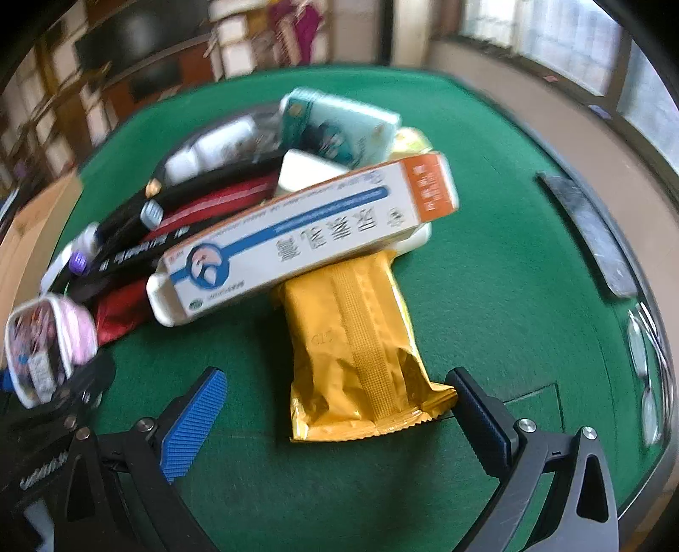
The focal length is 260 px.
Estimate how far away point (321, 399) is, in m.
0.090
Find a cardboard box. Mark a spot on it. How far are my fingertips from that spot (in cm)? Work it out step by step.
Where the fingertips would meet: pixel (338, 364), depth ≈ 12.9 cm
Cardboard box: pixel (359, 211), depth ≈ 8.6 cm
Ahead = object depth - fingertip depth = 8.6 - 12.9 = -4.3 cm
Right of the fingertips ≈ 0.7 cm
Down from the fingertips ≈ -6.4 cm
Straight-line distance = √(ahead² + right² + down²) = √((-4.3)² + 0.7² + (-6.4)²) = 7.7 cm
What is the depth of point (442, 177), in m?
0.088
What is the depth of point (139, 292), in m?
0.111
